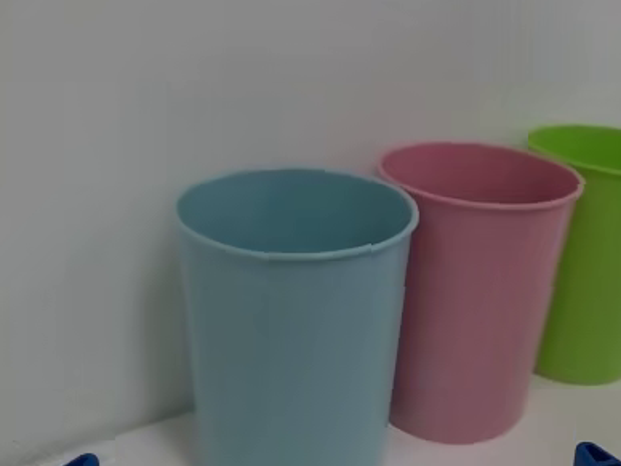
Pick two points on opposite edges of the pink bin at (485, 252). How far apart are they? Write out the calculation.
Actual size ≈ 26.1 cm
Opposite edges: (481, 144), (481, 439)
Size in the image = 439 − 144 = 295 px
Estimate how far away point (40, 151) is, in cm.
40.9
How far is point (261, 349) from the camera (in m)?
0.383
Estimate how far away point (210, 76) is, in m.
0.447
